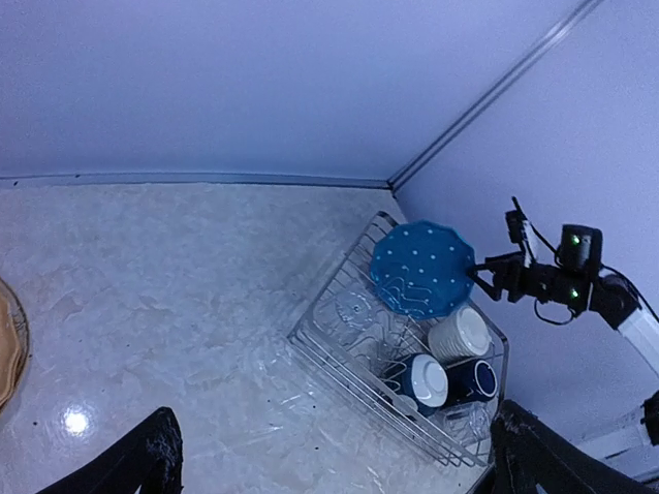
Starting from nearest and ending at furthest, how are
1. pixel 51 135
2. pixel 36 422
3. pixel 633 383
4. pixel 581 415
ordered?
pixel 36 422, pixel 51 135, pixel 633 383, pixel 581 415

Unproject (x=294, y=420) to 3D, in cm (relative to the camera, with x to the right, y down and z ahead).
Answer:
(-4.8, 24.0, 46.7)

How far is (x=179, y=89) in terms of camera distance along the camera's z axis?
0.450 m

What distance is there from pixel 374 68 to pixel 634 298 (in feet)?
1.835

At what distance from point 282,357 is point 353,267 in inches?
10.08

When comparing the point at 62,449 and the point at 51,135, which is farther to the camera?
the point at 51,135

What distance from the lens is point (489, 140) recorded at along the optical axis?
32.01 inches

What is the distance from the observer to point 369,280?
71.2 cm

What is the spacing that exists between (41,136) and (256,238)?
0.384 metres

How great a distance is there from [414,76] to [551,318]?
611 millimetres

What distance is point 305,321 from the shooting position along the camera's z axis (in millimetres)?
569

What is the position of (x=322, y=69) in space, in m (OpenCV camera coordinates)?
(-0.011, -0.283, 0.538)

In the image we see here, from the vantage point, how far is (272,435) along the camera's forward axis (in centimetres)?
43.6

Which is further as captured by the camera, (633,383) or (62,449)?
(633,383)

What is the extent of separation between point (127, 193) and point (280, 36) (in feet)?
1.064

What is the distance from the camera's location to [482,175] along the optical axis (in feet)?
2.741

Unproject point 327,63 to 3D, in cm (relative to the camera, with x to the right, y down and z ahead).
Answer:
(-0.3, -29.1, 53.1)

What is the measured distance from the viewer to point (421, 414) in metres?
0.512

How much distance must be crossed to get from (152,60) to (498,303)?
0.862 meters

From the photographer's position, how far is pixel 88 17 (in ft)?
0.941

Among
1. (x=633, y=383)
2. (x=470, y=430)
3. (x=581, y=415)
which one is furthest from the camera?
(x=581, y=415)

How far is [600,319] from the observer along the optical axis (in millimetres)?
639

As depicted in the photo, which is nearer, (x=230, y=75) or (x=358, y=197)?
(x=230, y=75)
